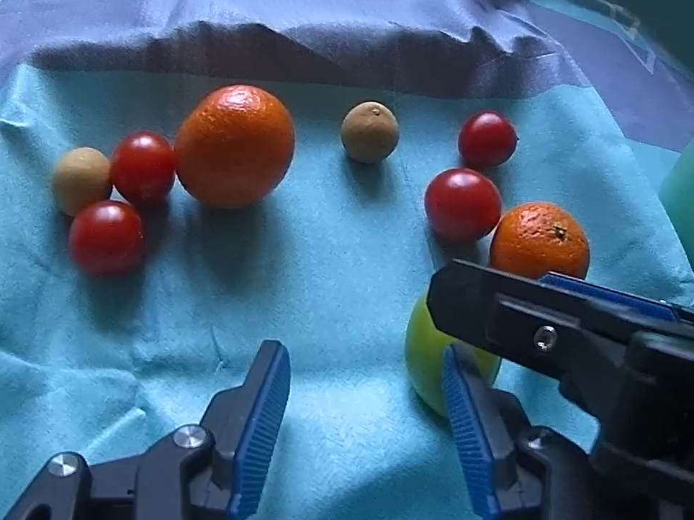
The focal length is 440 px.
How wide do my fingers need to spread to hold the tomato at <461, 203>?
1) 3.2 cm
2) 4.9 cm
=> 1)
